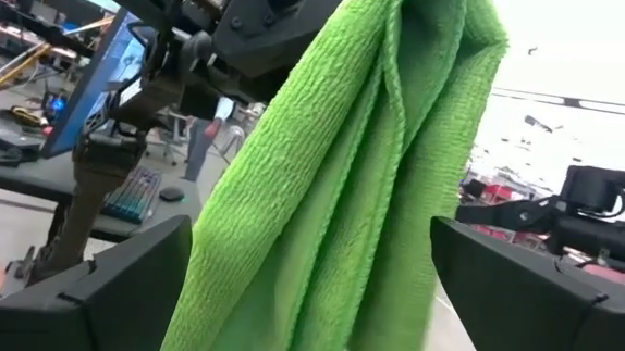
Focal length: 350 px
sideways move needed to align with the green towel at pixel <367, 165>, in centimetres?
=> right 2.0 cm
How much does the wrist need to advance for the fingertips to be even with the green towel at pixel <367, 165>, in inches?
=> 0.6 in
